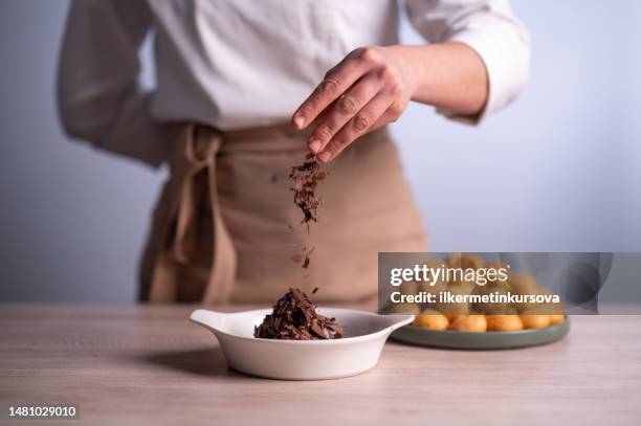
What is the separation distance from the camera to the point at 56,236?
2652 millimetres

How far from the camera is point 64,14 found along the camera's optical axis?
2607mm

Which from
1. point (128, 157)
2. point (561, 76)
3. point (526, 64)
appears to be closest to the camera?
point (526, 64)

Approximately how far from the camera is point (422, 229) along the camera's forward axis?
1.71 m

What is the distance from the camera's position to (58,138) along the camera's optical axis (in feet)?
8.77

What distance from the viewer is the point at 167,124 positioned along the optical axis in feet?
5.84

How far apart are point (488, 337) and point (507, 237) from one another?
1.70 m

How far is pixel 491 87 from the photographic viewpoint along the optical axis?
1362 mm

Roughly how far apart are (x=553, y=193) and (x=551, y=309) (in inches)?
65.8

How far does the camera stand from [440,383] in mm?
917

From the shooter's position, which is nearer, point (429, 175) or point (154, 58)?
point (154, 58)

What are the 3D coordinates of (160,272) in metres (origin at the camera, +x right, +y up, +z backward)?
(-0.34, -0.13, -1.64)

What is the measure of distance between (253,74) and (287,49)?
0.09 m

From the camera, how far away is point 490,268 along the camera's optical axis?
1.09 metres

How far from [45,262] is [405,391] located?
2097mm

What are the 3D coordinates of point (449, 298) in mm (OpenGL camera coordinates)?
(181, -120, -1090)

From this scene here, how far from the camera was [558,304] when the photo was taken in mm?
1116

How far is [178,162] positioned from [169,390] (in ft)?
2.53

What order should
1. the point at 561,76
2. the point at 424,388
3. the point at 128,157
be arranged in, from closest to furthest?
the point at 424,388
the point at 128,157
the point at 561,76

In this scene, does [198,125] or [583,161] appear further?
[583,161]

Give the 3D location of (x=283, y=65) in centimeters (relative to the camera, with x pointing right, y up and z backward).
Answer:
(-7, 29, -154)

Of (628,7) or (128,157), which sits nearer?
(128,157)

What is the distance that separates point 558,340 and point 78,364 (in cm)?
68
